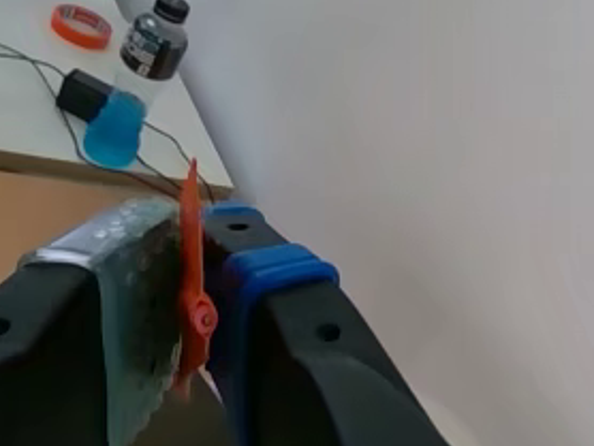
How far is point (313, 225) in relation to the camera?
100.4 cm

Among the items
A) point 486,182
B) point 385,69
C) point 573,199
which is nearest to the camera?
point 573,199

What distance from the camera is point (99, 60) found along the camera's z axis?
119.7cm

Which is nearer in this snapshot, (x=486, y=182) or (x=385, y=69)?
(x=486, y=182)

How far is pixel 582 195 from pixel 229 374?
646 mm

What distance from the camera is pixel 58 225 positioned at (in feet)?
2.997

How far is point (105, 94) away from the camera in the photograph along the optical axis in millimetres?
1035

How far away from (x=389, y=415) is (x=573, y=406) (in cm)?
68.1

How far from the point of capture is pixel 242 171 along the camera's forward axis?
1.137 m

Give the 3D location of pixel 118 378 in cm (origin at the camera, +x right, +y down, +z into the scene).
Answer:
(-2.3, 2.0, 10.9)

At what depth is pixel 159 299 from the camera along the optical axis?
120 millimetres

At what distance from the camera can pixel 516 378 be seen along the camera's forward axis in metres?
0.756

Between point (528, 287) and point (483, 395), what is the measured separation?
115 mm

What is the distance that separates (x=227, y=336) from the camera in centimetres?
11.1

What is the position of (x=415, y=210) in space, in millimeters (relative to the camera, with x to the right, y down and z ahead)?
(121, -13, 867)

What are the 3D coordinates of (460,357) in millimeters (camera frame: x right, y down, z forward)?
(156, 129, 810)

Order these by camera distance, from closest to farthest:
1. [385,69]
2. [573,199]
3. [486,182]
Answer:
[573,199] < [486,182] < [385,69]

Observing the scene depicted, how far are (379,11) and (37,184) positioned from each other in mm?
432

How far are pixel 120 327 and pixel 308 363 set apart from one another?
34 mm

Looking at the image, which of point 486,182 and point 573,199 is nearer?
point 573,199

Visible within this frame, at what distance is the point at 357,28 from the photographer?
37.64 inches

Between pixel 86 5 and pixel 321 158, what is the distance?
1.811 feet
